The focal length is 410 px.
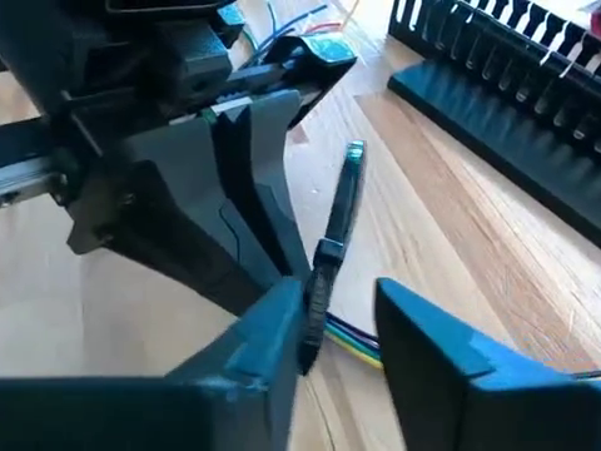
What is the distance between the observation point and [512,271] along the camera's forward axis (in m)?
0.200

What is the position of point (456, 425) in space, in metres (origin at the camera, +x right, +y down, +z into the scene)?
(0.024, 0.031, 0.062)

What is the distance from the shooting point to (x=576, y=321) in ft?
0.611

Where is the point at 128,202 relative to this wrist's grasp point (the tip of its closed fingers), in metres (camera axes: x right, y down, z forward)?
(-0.060, -0.025, 0.006)

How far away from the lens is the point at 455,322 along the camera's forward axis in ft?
0.251

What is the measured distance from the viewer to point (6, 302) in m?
0.175

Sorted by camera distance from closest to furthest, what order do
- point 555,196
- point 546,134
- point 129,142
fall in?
point 129,142
point 555,196
point 546,134

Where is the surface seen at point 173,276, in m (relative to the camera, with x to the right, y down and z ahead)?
(-0.041, 0.016, 0.131)

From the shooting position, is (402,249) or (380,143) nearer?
(402,249)

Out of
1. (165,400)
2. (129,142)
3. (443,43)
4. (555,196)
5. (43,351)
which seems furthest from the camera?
(443,43)

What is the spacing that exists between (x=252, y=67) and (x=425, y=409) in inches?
5.17

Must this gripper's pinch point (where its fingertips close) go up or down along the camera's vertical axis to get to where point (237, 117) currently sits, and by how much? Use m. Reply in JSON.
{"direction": "up", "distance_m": 0.051}

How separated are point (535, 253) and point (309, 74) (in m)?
0.145

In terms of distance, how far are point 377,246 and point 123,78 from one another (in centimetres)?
13.7

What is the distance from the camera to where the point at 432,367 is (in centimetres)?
6.9

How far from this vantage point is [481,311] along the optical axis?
0.611ft

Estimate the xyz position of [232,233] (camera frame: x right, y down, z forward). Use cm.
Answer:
(-2.0, 0.2, 11.8)

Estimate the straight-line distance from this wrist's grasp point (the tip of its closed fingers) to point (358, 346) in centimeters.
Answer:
7.0

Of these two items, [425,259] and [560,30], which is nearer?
[425,259]

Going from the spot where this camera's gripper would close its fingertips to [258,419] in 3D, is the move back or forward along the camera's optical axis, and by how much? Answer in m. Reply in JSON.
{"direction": "back", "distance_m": 0.060}

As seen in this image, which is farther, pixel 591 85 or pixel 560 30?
pixel 560 30

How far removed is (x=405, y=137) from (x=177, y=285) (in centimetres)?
16.2

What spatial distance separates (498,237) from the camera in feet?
0.694

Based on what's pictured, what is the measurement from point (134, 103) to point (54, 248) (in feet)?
0.382

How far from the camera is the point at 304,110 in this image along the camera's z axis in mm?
197

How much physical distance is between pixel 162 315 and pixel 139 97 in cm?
9.9

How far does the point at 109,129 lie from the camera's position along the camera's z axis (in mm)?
101
